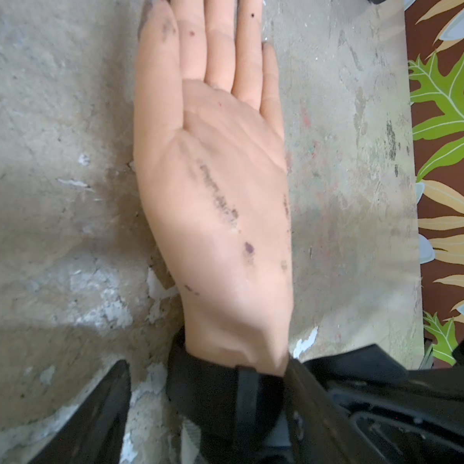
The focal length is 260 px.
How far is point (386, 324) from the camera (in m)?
0.35
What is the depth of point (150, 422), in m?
0.12
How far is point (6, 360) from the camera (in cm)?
8.4
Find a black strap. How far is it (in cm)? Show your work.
Position in the image: (229, 400)
Endpoints: (200, 428), (230, 368)
Apparent span = √((230 − 200)² + (428 − 368)²) = 67 px
True span ≈ 2.4 cm
Depth = focal length × true span / apparent span = 260 × 2.4 / 67 = 9.3 cm
